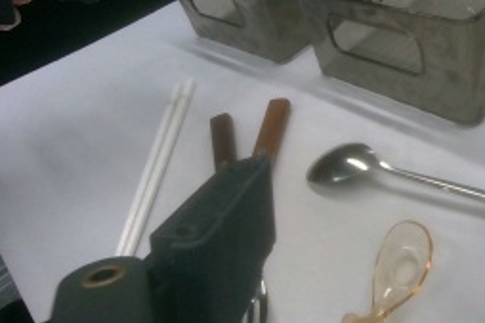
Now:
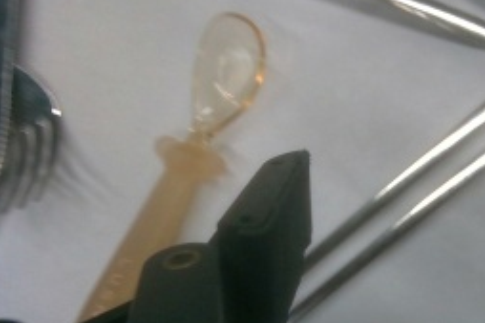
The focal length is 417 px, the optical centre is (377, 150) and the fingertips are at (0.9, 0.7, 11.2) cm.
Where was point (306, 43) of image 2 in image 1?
[461, 244]
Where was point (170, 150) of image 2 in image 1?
out of view
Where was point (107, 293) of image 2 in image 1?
out of view
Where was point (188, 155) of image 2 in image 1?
out of view
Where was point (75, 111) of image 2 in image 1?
[278, 295]
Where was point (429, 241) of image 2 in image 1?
out of view
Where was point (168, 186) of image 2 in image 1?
out of view
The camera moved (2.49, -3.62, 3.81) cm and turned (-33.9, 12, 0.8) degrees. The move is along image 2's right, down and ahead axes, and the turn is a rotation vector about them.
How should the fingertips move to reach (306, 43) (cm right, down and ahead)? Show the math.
Match in image 1: (461, 244)
Lens distortion: small
With the camera's turn undone = (461, 244) rotated by (33.9, -12, -0.8) degrees = (371, -13)
Parallax in x = 371 − 306 = 65 px
Pixels from centre = 371 − 377 = -6 px
Depth = (focal length × move right − pixels from centre × move ahead) / parallax = (417 × 2.49 − (-6) × 3.81) / 65 = (1038.33 − (-22.86)) / 65 = 1061.19 / 65 = 16.3 cm
Right of the camera = (x − centre x) × depth / focal length = (306 − 377) × 16.3 / 417 = -2.8 cm
Down from the camera = (y − centre y) × depth / focal length = (43 − 150) × 16.3 / 417 = -4.2 cm
Offset = (right, down, depth) − fingertips = (-2.8, -4.2, 16.3) − (0.9, 0.7, 11.2) = (-3.7, -4.9, 5.1) cm
Would the fingertips close on that exact spot? no
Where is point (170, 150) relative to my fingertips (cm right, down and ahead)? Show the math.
Match in image 1: out of view, so can't triangulate
Depth by eye ≈ 14.9 cm
Right of the camera = (x − centre x) × depth / focal length = (170 − 377) × 14.9 / 417 = -7.4 cm
Down from the camera = (y − centre y) × depth / focal length = (150 − 150) × 14.9 / 417 = 0.0 cm
Offset = (right, down, depth) − fingertips = (-7.4, 0.0, 14.9) − (0.9, 0.7, 11.2) = (-8.3, -0.7, 3.7) cm
Would the fingertips close on that exact spot? no
